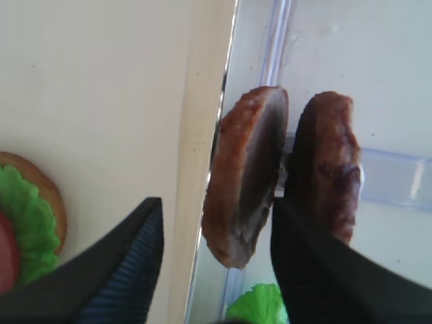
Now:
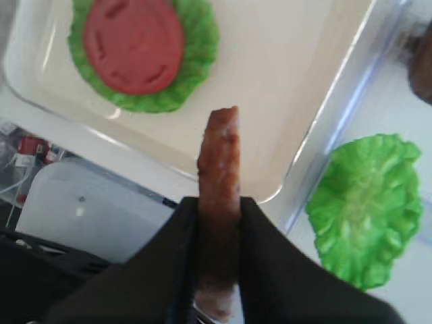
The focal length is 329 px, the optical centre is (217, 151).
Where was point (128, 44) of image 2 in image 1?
out of view
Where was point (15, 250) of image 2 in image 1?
out of view
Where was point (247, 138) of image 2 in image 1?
hidden
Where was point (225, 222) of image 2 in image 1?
moved
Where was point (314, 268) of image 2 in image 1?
on the gripper
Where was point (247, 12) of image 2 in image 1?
[88, 170]
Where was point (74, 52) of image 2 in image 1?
out of view
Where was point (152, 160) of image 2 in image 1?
out of view
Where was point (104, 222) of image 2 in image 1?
out of view
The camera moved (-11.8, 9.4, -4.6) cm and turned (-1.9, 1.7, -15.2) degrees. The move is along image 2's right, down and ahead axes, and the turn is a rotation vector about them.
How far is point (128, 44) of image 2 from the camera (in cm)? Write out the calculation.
Match in image 1: out of view, so can't triangulate
Depth ≈ 25.8 cm
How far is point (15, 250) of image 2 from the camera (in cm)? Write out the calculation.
Match in image 1: out of view, so can't triangulate
Depth ≈ 41.9 cm
